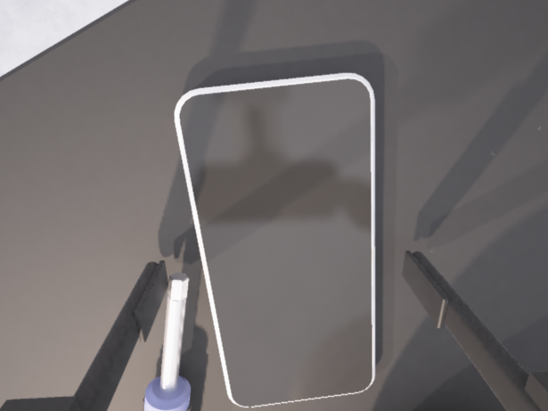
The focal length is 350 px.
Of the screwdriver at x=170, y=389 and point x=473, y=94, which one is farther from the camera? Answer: the screwdriver at x=170, y=389
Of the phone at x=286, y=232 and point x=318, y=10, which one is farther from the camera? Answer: the phone at x=286, y=232
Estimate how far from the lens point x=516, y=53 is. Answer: about 140 millimeters
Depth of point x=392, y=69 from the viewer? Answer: about 139 millimeters
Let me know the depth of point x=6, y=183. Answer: about 144 millimeters
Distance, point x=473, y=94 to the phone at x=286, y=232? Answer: about 97 millimeters
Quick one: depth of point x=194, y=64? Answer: about 134 millimeters
